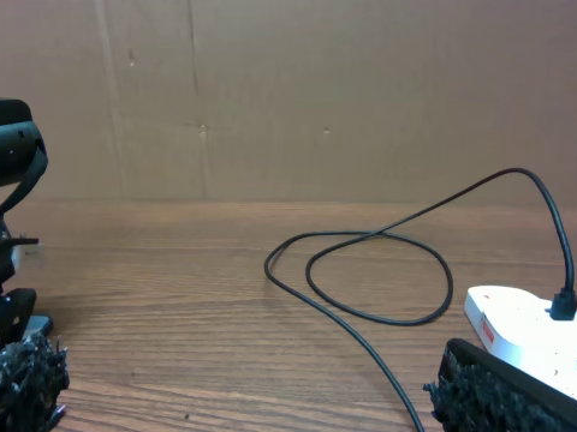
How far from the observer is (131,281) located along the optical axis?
17.08 inches

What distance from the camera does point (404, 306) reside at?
396 millimetres

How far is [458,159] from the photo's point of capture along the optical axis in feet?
1.936

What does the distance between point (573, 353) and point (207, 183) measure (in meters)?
0.495

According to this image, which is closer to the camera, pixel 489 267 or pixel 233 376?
pixel 233 376

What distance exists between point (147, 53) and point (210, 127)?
0.139 meters

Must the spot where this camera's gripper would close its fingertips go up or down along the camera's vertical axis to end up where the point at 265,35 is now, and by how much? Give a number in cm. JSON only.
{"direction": "up", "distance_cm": 28.3}

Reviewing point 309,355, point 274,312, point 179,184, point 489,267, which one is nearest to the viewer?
point 309,355

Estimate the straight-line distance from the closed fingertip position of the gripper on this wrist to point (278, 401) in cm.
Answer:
22.9

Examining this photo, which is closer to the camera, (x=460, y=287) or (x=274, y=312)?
(x=274, y=312)

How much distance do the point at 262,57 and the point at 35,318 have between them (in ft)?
1.406

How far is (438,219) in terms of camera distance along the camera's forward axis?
565 mm

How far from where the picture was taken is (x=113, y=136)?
23.65 inches

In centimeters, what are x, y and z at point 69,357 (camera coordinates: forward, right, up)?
(33.1, -19.6, -12.7)

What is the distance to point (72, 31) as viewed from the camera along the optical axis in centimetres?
53.8

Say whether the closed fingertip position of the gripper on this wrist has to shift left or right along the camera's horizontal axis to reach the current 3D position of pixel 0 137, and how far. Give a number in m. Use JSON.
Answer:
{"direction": "left", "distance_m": 0.201}

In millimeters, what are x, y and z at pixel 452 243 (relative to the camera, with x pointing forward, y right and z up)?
(506, 203, -34)

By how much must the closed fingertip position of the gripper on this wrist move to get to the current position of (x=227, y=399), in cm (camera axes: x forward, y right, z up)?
(20.2, -3.8, -10.7)

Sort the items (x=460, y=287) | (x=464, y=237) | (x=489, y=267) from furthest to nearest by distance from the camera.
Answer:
1. (x=464, y=237)
2. (x=489, y=267)
3. (x=460, y=287)

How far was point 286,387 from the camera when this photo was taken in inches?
12.12

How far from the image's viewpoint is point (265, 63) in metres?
0.548

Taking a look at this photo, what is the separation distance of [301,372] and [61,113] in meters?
0.545

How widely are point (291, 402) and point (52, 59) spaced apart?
1.915ft

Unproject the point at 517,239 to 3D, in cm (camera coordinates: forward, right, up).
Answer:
(51.1, 28.3, -2.9)

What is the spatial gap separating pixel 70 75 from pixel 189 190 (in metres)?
0.252

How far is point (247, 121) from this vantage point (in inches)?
22.93

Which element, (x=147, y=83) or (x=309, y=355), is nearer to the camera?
(x=309, y=355)
